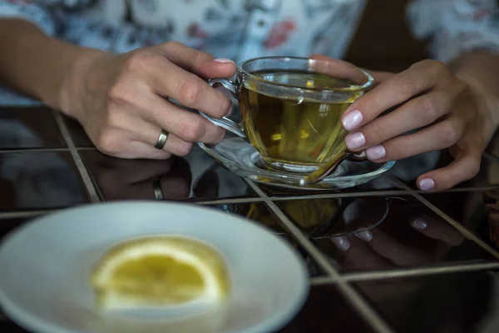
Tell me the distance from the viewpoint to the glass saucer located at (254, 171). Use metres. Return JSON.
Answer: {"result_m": 0.557}
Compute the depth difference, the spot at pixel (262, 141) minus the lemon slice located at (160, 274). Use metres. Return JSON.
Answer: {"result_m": 0.157}
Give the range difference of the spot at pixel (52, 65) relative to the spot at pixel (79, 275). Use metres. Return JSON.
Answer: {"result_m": 0.270}
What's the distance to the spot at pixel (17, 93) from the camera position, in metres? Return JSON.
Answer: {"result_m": 0.740}
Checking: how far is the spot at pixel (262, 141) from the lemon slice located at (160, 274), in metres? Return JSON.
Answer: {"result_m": 0.180}
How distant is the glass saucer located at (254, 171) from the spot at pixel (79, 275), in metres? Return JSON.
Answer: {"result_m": 0.174}
